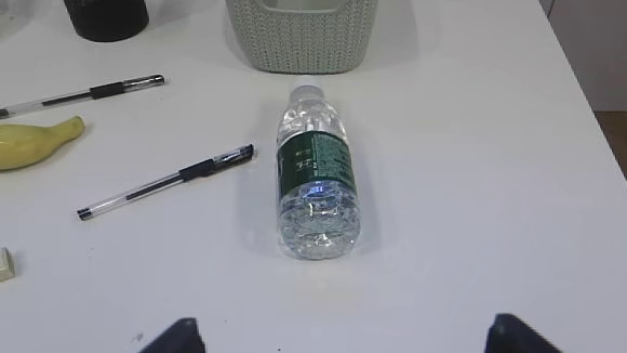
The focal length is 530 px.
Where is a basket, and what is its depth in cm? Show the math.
Pixel: (298, 28)
Endpoints: (234, 27), (372, 27)
Size in the image = 372 - 234 = 138 px
Physical size ≈ 13.4 cm
Depth = focal length × physical size / size in the image = 530 × 13.4 / 138 = 51.5 cm
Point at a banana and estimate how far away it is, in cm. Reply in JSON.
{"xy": [27, 145], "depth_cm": 43.6}
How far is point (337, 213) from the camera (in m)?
0.369
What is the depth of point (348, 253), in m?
0.405
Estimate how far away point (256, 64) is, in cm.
54.5
